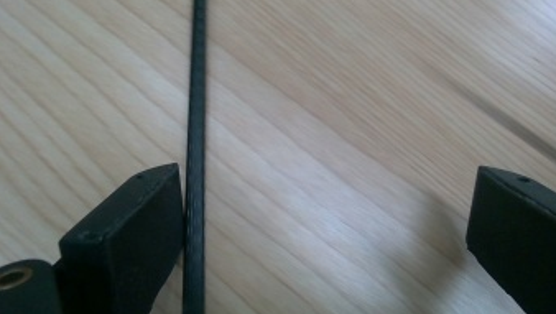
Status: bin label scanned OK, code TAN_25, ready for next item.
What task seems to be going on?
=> Grasping a thin black strip
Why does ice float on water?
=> Ice floats because it is less dense than liquid water.
For this image, determine the depth of the thin black rod at (194, 132). Give it in centimetres.
=> 11.3 cm.
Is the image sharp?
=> No, the image looks rather soft and grainy.
What's the spatial distance between the thin black rod at (194, 132) and point (331, 27), in centimetres?
=> 6.2 cm.
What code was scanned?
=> The scanned code was TAN_25.
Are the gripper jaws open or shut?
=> The gripper jaws are open.
